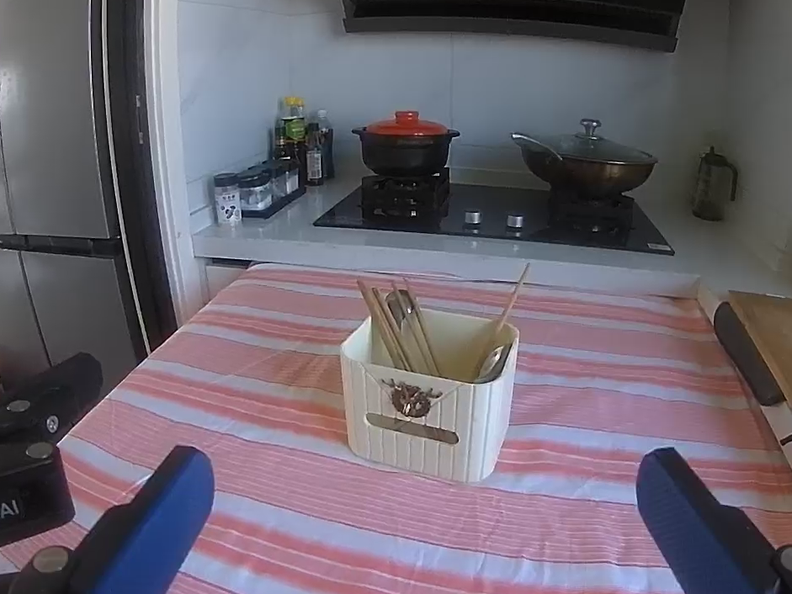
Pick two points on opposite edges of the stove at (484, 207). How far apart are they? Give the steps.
True span ≈ 74.4 cm
Edges: (346, 196), (651, 221)
Apparent span = √((651 − 346)² + (221 − 196)²) = 306 px
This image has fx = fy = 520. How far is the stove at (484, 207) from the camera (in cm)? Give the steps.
Depth = focal length × true span / apparent span = 520 × 74.4 / 306 = 126.4 cm
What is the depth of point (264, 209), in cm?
112.7
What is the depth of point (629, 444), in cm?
54.0
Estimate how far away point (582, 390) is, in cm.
63.5
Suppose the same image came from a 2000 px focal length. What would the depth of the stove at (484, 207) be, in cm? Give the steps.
Depth = focal length × true span / apparent span = 2000 × 74.4 / 306 = 486.3 cm
